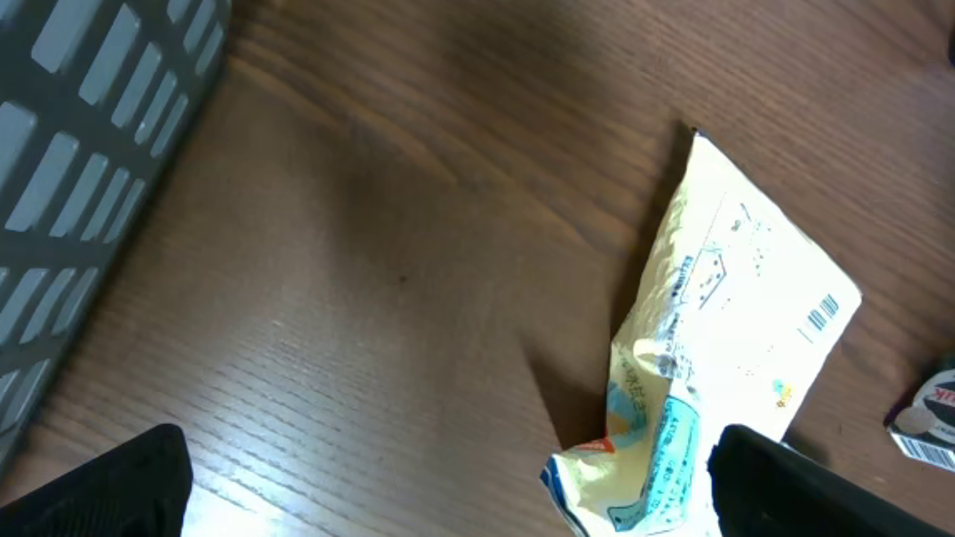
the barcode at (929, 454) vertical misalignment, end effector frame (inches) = down: 6.3
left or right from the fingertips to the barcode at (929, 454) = right
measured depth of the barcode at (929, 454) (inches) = 12.0
